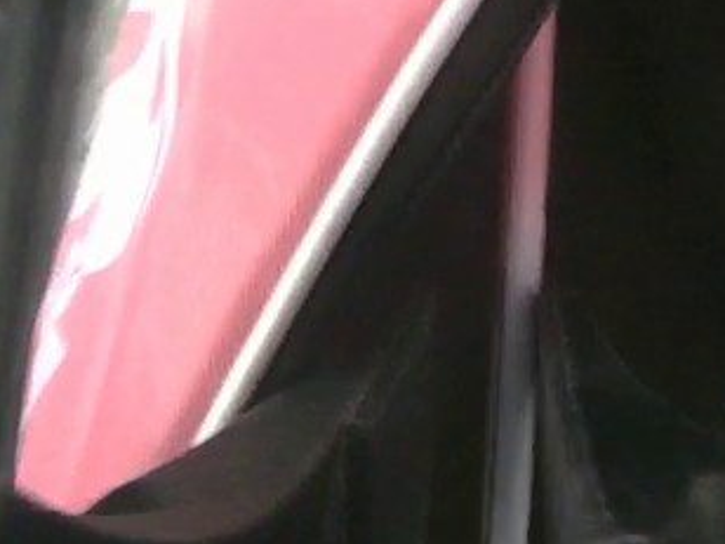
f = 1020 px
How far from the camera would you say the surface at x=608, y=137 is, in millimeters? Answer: Maybe 208 mm.
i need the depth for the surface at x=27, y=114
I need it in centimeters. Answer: Somewhere near 40.8 cm.
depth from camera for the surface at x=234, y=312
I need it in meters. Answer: Around 0.119 m.
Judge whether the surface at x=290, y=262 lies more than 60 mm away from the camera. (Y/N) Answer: Y
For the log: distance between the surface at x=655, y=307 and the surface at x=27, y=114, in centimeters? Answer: I get 28.2 cm.
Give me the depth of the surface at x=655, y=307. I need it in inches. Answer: 8.2 in, roughly.
